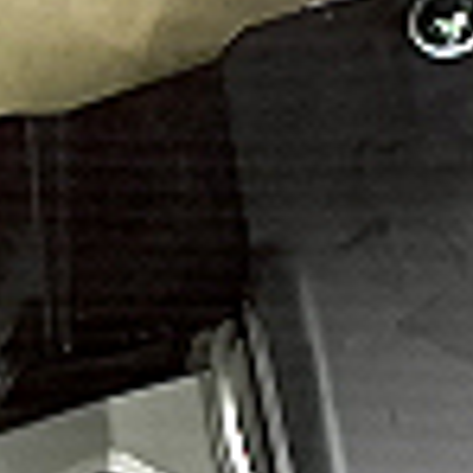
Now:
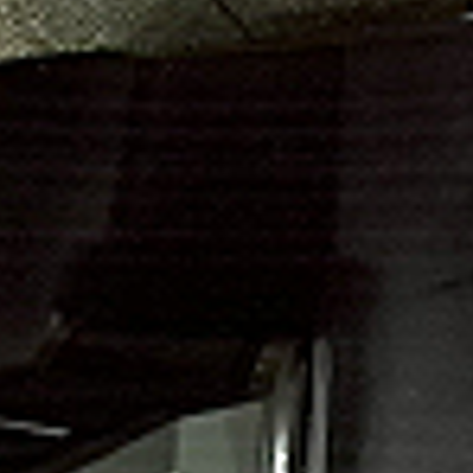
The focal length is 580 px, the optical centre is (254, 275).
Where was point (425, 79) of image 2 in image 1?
[289, 67]
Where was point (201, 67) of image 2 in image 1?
[94, 111]
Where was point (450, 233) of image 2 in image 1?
[345, 192]
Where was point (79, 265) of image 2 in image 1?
[22, 319]
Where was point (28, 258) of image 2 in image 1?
out of view
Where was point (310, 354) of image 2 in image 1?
[243, 331]
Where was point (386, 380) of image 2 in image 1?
[324, 340]
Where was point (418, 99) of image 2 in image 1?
[287, 85]
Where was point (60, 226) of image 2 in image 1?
out of view
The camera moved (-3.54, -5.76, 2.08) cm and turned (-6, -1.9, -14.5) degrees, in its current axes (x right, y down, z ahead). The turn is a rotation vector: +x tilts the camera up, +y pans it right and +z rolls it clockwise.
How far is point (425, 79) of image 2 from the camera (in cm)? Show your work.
Match in image 1: (289, 67)
Lens distortion: small
Corrected for the turn = (289, 67) rotated by (6, 1.9, 14.5) degrees = (371, 14)
Shift in y = 14 - 79 = -65 px
Pixels from centre = 14 - 275 = -261 px
Depth = (focal length · move down - pixels from centre · move ahead) / shift = (580 · (-5.76) - (-261) · 2.08) / (-65) = (-3340.8 - (-542.88)) / (-65) = -2797.92 / (-65) = 43.0 cm
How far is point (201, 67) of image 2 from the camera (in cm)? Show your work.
Match in image 1: (94, 111)
Lens distortion: small
Corrected for the turn = (94, 111) rotated by (6, 1.9, 14.5) degrees = (164, 11)
Shift in y = 11 - 67 = -56 px
Pixels from centre = 11 - 275 = -264 px
Depth = (focal length · move down - pixels from centre · move ahead) / shift = (580 · (-5.76) - (-264) · 2.08) / (-56) = (-3340.8 - (-549.12)) / (-56) = -2791.68 / (-56) = 49.9 cm
